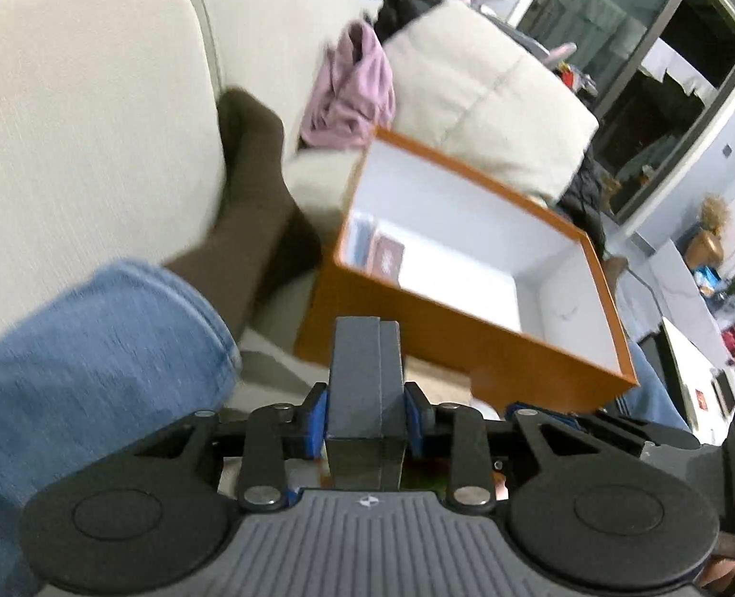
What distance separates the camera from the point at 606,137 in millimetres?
2367

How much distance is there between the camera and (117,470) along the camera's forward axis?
5.6 centimetres

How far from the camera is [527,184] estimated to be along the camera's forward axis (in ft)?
1.753

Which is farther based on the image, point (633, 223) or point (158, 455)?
point (633, 223)

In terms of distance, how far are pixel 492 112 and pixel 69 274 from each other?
23.92 inches

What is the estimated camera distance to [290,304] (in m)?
0.326

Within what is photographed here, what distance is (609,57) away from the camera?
1.615 metres

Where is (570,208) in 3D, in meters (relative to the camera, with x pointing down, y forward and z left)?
(-0.196, 0.659, -0.430)

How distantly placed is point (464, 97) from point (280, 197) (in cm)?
38.4

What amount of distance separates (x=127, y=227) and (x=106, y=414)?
0.154m

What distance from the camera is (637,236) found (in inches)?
87.92

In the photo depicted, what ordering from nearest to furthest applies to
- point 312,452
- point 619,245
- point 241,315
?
point 312,452, point 241,315, point 619,245

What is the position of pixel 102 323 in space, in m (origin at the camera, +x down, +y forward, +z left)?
(0.011, 0.137, 0.127)

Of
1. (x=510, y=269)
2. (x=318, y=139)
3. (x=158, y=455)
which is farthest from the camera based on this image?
(x=318, y=139)

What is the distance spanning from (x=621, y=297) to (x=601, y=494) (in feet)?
6.684

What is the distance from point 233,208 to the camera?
0.306 metres

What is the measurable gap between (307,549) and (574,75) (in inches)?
75.16

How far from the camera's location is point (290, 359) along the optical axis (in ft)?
0.935

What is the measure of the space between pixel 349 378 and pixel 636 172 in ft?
10.856

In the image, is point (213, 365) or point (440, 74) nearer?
point (213, 365)

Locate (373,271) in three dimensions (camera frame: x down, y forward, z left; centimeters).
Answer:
(-1.8, 24.1, -0.4)

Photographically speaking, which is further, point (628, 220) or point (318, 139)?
point (628, 220)

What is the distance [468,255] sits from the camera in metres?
0.441
